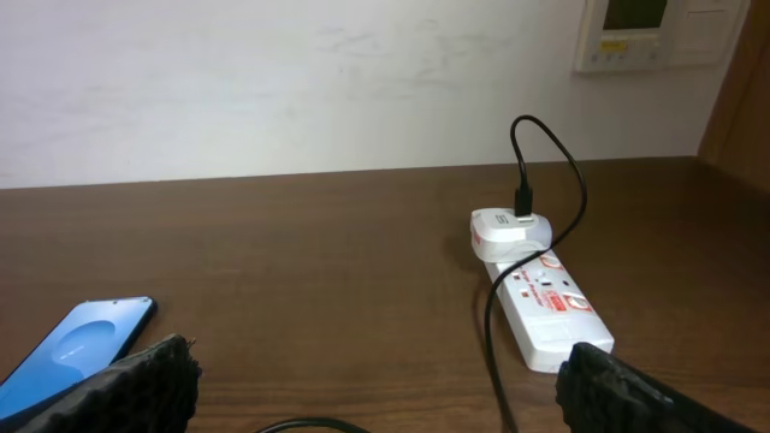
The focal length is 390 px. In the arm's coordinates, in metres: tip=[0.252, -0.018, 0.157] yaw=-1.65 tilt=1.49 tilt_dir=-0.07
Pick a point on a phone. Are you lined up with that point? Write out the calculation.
Phone: at (94, 334)
Going straight down, the gripper lands: below the image
Offset right in the image ~ -0.249 m
Offset up in the image ~ 0.166 m
Image right, in the arm's axes = (cos(yaw), sin(yaw)) = (cos(-1.65), sin(-1.65)) = (-0.079, -0.997)
Image up, in the arm's axes = (-sin(yaw), cos(yaw)) = (0.997, -0.079)
Move = offset right * image right + offset up * image up = -0.249 * (-0.079, -0.997) + 0.166 * (0.997, -0.079) = (0.185, 0.235) m
Goal = tip + move = (0.252, -0.018) + (0.185, 0.235) = (0.437, 0.217) m
Length of the move = sqrt(0.185**2 + 0.235**2) = 0.299 m
Lined up (within 0.02 m)? 0.299 >= 0.02, so no
